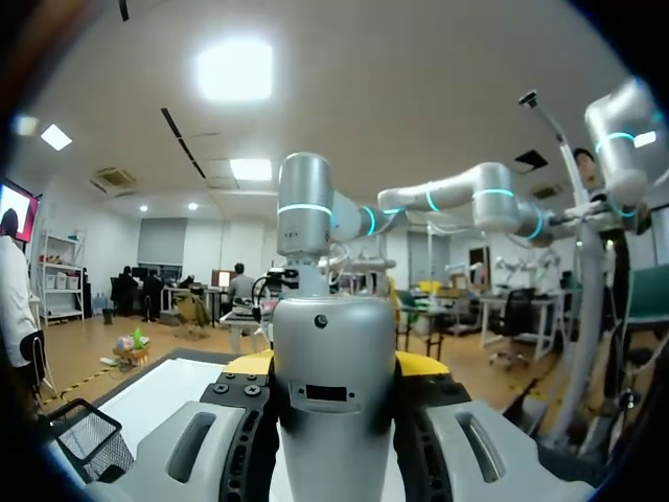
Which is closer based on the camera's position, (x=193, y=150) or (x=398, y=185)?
(x=193, y=150)

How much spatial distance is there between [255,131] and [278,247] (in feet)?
7.883

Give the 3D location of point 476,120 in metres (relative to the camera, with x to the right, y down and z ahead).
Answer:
(1.444, -1.465, 1.675)

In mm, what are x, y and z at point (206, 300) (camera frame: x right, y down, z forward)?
(-2702, 846, 3859)

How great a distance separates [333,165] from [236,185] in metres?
1.783

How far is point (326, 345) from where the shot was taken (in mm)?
69

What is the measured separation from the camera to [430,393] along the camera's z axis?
63 millimetres

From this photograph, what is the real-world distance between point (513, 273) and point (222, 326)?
5.443m

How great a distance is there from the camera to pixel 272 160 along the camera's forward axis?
9.118 ft

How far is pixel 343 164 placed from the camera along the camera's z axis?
297.6cm

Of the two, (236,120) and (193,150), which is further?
(193,150)

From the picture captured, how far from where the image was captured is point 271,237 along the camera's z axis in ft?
15.271

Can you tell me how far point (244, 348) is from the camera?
2.530 m

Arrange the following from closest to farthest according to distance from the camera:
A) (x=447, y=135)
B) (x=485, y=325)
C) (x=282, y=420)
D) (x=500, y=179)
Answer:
(x=282, y=420), (x=500, y=179), (x=447, y=135), (x=485, y=325)

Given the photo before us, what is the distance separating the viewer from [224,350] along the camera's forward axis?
257.5 centimetres

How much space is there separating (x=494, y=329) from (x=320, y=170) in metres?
2.930

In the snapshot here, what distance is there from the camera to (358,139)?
236.3 cm

